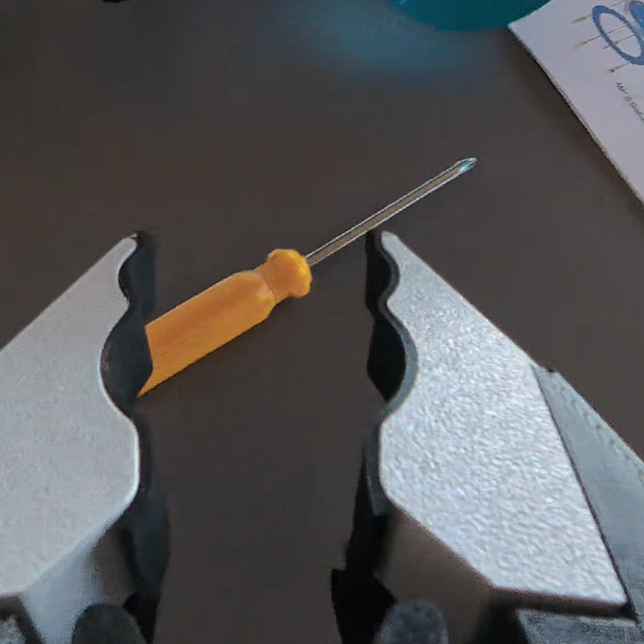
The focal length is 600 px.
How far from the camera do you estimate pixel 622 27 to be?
25.2 centimetres

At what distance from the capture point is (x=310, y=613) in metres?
0.174

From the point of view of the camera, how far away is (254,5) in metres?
0.232

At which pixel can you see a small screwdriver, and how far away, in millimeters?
(226, 311), 181 millimeters

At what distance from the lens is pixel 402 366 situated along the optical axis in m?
0.100

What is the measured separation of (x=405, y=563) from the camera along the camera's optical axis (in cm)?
7.3

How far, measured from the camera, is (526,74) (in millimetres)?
241

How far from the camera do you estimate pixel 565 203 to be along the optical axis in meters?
0.226

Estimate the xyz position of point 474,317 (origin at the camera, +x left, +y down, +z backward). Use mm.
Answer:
(-26, -1, -107)

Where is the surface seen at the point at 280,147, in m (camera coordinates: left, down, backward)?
(0.016, -0.064, -0.215)

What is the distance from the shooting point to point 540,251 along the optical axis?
21.9 centimetres
